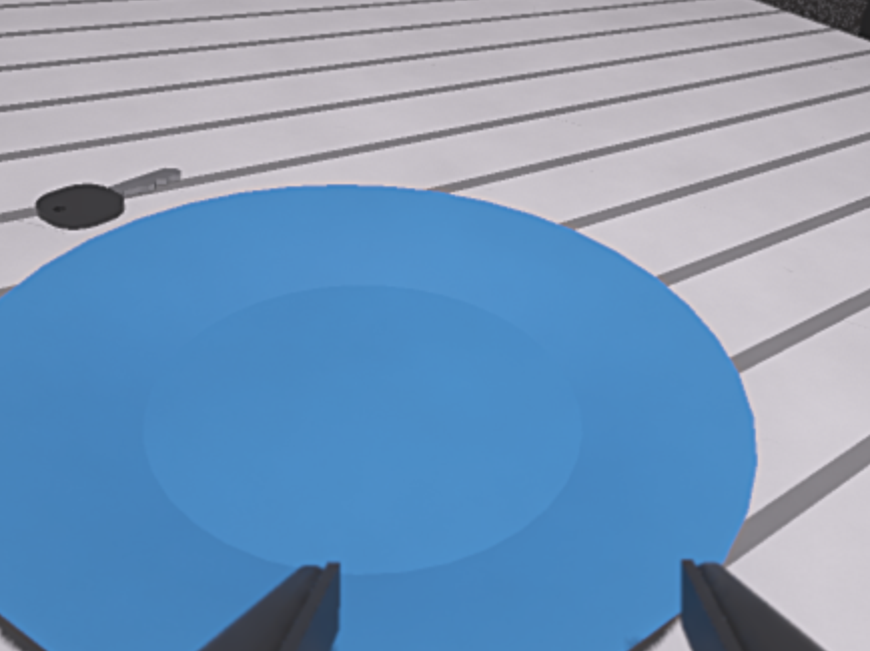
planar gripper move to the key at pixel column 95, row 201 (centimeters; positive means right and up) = [-14.1, +6.4]
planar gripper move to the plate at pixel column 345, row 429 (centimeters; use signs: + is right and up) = [-4.1, +0.6]
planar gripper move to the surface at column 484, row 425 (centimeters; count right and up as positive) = [-0.7, +0.5]
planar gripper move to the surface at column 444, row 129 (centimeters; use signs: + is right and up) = [-3.0, +9.8]
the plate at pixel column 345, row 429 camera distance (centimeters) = 22.9
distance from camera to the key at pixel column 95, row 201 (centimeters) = 31.2
